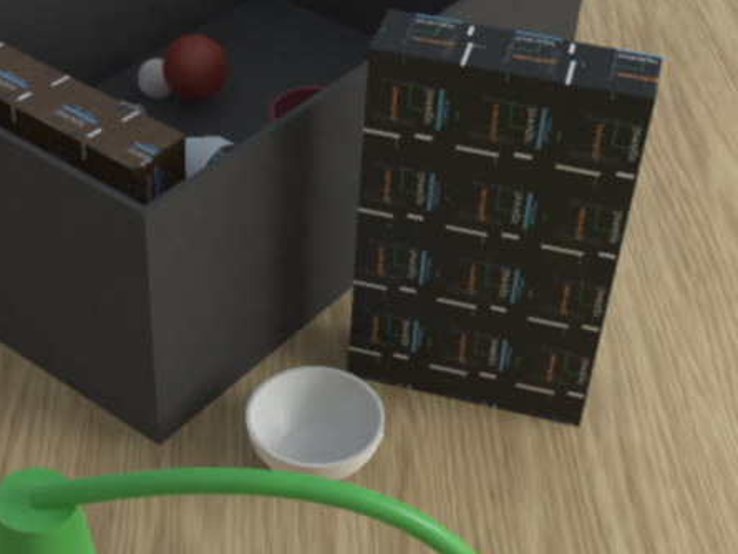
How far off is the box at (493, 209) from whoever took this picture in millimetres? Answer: approximately 939 millimeters
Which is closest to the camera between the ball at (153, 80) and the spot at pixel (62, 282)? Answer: the spot at pixel (62, 282)
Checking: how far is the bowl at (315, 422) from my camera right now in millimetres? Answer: approximately 1027 millimeters
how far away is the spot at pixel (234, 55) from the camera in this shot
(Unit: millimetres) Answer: approximately 1438 millimeters
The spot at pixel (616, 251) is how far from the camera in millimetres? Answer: approximately 934 millimeters
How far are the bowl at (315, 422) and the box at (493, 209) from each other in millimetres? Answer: approximately 222 millimeters
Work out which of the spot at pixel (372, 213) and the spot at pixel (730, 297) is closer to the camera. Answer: the spot at pixel (372, 213)
